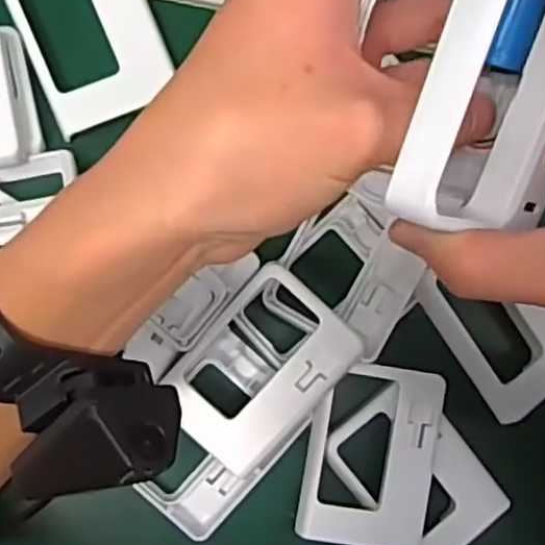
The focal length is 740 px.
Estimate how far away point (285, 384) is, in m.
0.364
